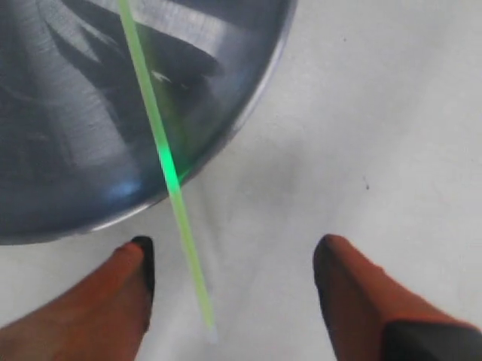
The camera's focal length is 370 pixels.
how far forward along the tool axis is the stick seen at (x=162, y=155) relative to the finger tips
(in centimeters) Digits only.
5.6
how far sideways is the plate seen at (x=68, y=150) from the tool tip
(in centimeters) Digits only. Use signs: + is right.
-7.6
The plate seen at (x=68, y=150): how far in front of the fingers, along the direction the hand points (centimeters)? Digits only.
6.0
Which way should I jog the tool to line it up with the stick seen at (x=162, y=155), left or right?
left
